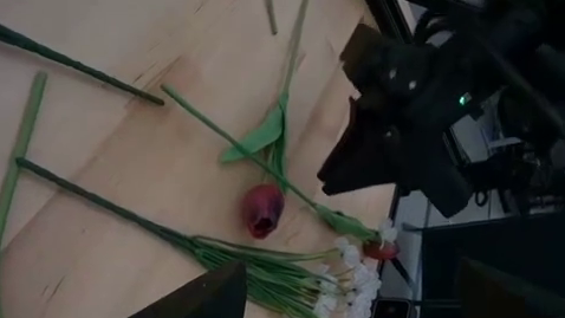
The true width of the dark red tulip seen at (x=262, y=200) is 0.033 metres.
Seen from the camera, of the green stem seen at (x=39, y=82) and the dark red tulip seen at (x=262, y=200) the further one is the dark red tulip.
